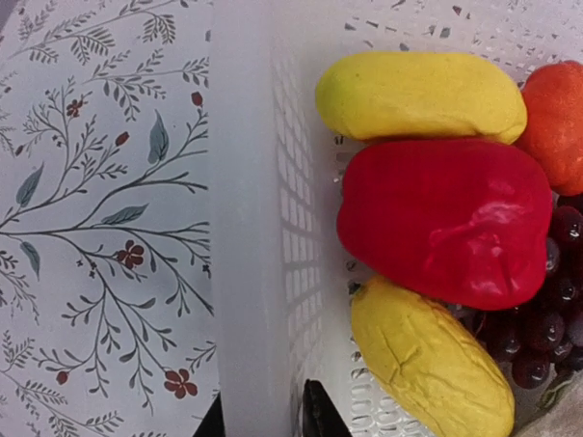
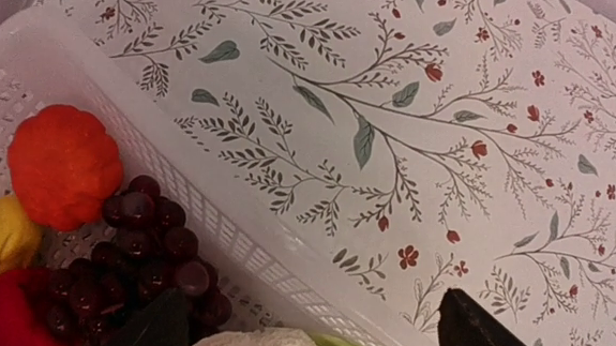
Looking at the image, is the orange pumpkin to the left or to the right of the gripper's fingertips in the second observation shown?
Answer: left
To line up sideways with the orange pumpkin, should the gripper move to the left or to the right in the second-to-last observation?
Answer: right
